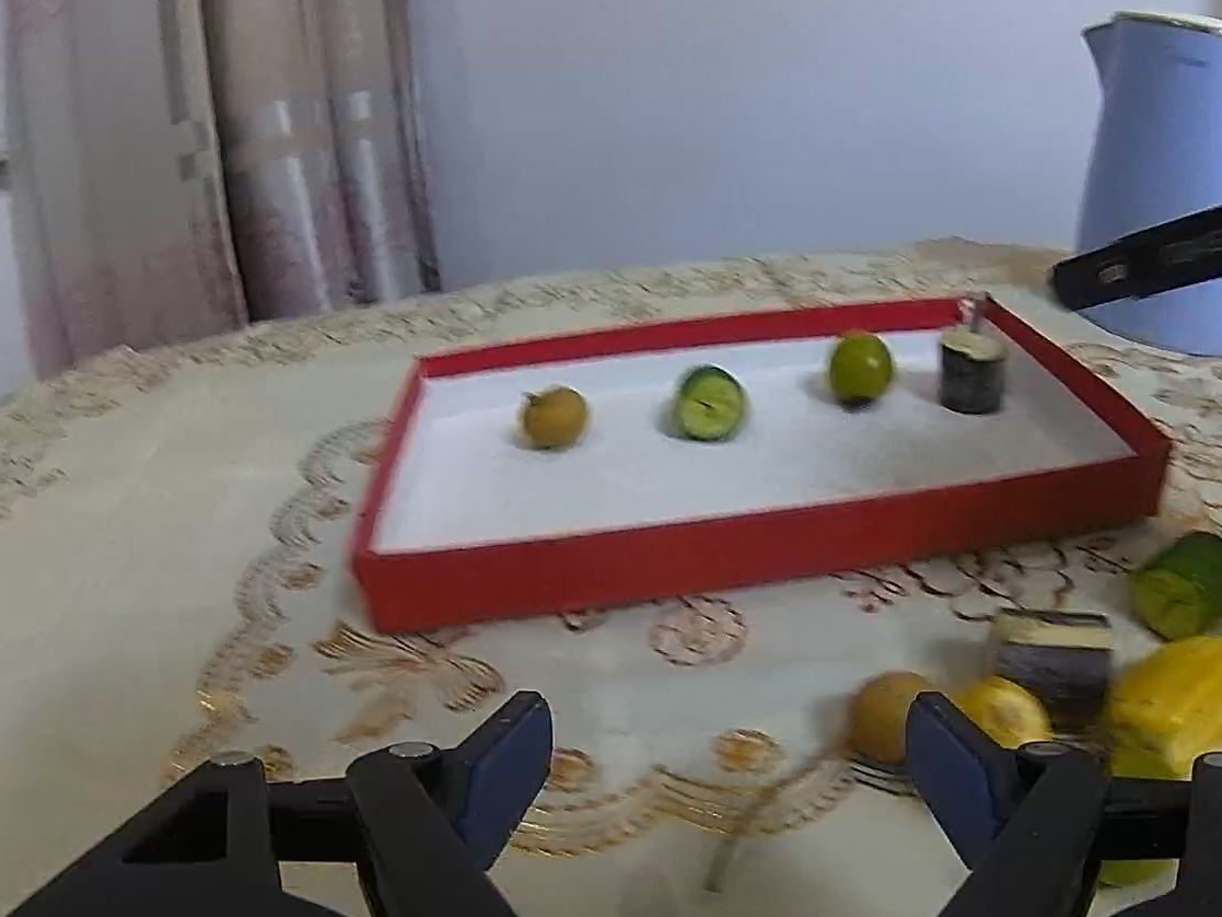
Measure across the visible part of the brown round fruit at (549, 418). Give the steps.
Actual span ≈ 3.3 cm
Edge pixels: (516, 418), (589, 418)
Apparent span = 589 - 516 = 73 px
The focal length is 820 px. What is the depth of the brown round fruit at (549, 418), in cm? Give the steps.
Distance = focal length * actual span / apparent span = 820 * 3.3 / 73 = 37.1 cm
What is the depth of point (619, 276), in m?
0.605
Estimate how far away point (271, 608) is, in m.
0.281
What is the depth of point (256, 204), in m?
0.768
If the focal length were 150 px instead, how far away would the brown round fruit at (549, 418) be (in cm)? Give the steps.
Distance = focal length * actual span / apparent span = 150 * 3.3 / 73 = 6.8 cm
